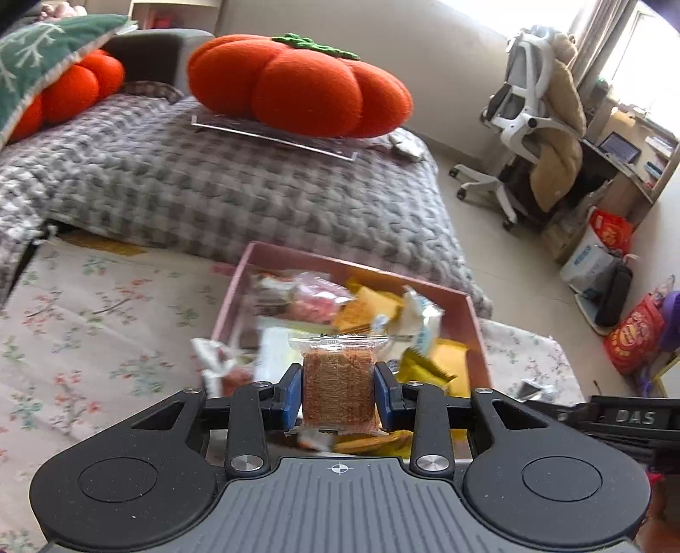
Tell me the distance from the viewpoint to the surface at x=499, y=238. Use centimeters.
144.9cm
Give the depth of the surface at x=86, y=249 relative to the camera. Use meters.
0.271m
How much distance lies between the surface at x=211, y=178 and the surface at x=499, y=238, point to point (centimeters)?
148.3cm
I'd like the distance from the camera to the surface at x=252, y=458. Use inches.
2.5in
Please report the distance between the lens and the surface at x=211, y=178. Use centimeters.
31.4cm
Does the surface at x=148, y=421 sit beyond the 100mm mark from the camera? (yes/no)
no
